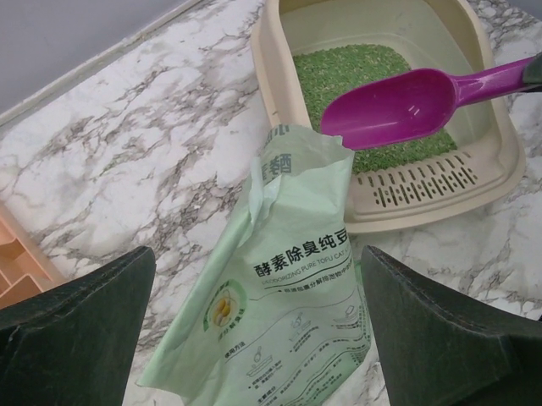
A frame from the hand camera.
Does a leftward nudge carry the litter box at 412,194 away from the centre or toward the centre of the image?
toward the centre

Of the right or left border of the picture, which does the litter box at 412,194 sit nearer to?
right

